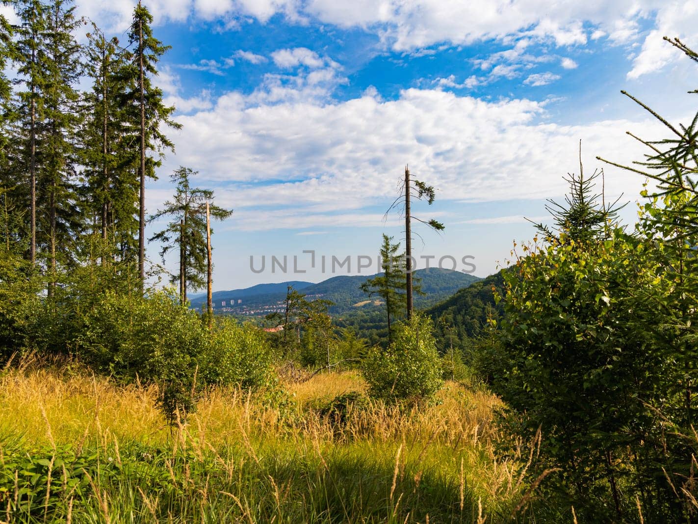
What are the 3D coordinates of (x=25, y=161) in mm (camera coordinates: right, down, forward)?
(-18437, -5731, 22145)

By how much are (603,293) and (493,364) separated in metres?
2.07

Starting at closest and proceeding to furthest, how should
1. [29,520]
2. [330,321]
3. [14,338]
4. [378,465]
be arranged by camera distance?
[29,520] → [378,465] → [14,338] → [330,321]

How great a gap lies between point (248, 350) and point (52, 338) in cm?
651

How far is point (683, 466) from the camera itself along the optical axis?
2195mm

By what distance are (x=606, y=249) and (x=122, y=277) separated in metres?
13.5

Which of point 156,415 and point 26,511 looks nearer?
point 26,511

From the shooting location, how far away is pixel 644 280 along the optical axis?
9.60 ft

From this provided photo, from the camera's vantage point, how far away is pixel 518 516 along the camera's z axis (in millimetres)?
3090

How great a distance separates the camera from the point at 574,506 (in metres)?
2.83

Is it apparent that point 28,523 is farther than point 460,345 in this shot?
No

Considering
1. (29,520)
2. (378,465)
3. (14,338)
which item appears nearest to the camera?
(29,520)

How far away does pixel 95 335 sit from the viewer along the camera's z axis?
36.8 ft

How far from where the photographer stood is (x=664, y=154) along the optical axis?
2580 mm

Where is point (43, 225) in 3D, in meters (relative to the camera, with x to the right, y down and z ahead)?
(-17.31, -2.04, 21.96)

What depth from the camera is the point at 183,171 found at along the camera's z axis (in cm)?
2177

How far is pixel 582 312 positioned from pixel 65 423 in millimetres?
6060

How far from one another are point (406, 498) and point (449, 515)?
378 mm

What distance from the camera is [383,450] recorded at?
15.0ft

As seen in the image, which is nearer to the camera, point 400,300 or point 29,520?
point 29,520

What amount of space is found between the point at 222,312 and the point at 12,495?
1407 centimetres

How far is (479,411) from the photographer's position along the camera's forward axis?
9299mm

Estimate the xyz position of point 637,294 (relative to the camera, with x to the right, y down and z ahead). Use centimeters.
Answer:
(207, 24, 263)
